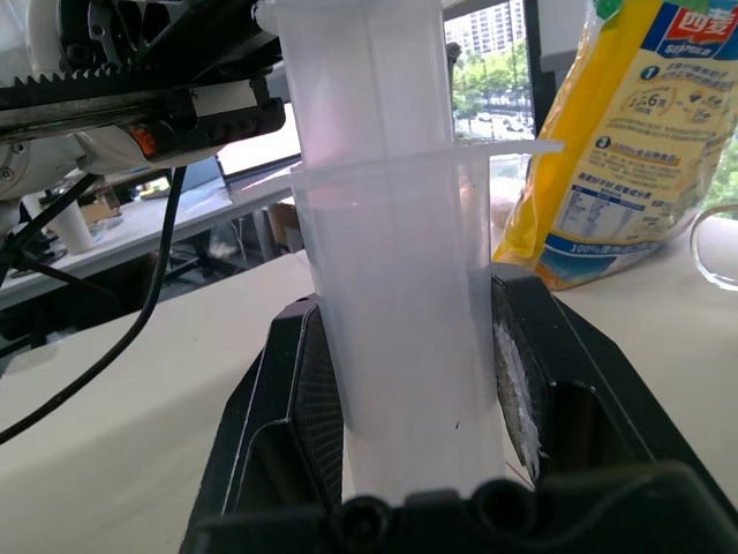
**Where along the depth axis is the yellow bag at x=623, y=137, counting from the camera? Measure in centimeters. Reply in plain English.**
Measured from the camera, the yellow bag at x=623, y=137 is 30.8 centimeters away.

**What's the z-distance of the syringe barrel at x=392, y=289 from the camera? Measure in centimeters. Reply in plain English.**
In this image, the depth of the syringe barrel at x=392, y=289 is roughly 7.9 centimeters.

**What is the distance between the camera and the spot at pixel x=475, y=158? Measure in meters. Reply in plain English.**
In this image, the depth of the spot at pixel x=475, y=158 is roughly 0.073 meters.

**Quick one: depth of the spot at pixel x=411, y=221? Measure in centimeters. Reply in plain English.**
Along the camera's viewing axis, the spot at pixel x=411, y=221 is 7.6 centimeters out.

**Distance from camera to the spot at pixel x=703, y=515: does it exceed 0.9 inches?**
yes

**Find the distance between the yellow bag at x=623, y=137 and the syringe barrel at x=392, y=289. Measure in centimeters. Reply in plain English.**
The yellow bag at x=623, y=137 and the syringe barrel at x=392, y=289 sit about 30.2 centimeters from each other.

